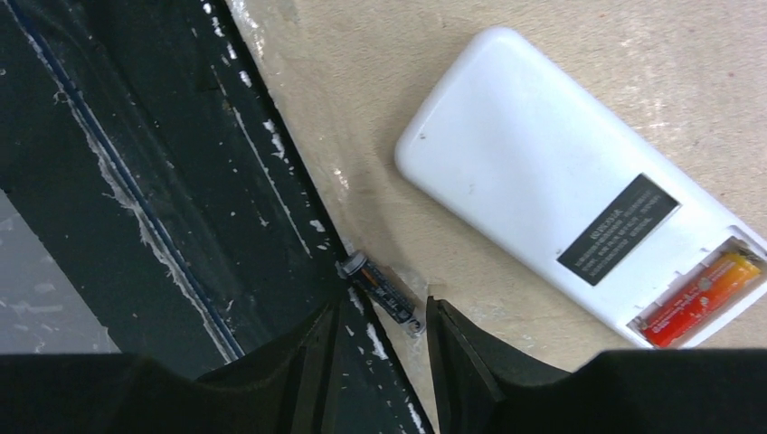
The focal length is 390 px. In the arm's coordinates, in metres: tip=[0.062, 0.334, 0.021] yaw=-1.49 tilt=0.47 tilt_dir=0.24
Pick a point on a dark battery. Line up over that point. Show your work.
Dark battery: at (365, 275)
Going straight down, the gripper lands at: (386, 287)
Error right in the image ≈ -0.008 m
Error up in the image ≈ 0.006 m
Image right, in the arm's axes = (cos(yaw), sin(yaw)) = (cos(-1.49), sin(-1.49)) = (0.081, -0.997)
Image up, in the arm's axes = (-sin(yaw), cos(yaw)) = (0.997, 0.081)
Move = error right × image right + error up × image up = -0.008 × (0.081, -0.997) + 0.006 × (0.997, 0.081) = (0.005, 0.008) m
New position = tip + move = (0.062, 0.334) + (0.005, 0.008) = (0.067, 0.342) m
Distance to move = √(0.005² + 0.008²) = 0.009 m
Lined up before moving (within 0.02 m)? 0.009 < 0.02, so yes
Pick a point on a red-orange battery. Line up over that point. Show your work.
Red-orange battery: at (720, 280)
Going straight down, the gripper lands at: (386, 287)
Error right in the image ≈ 0.116 m
Error up in the image ≈ 0.012 m
Image right, in the arm's axes = (cos(yaw), sin(yaw)) = (cos(-1.49), sin(-1.49)) = (0.081, -0.997)
Image up, in the arm's axes = (-sin(yaw), cos(yaw)) = (0.997, 0.081)
Move = error right × image right + error up × image up = 0.116 × (0.081, -0.997) + 0.012 × (0.997, 0.081) = (0.021, -0.115) m
New position = tip + move = (0.062, 0.334) + (0.021, -0.115) = (0.083, 0.219) m
Distance to move = √(0.021² + (-0.115)²) = 0.117 m
Lined up before moving (within 0.02 m)? 0.117 ≥ 0.02, so no
